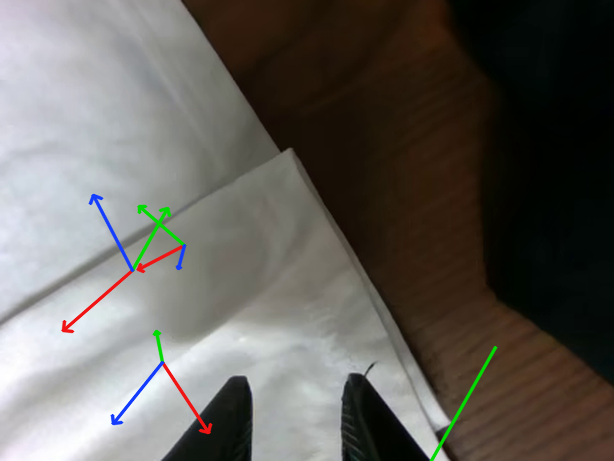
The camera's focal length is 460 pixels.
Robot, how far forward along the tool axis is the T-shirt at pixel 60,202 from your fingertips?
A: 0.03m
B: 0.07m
B: 0.07m
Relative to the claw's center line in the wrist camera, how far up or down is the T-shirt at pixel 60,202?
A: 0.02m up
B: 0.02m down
A: 0.02m up
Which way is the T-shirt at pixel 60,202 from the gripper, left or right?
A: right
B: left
B: left
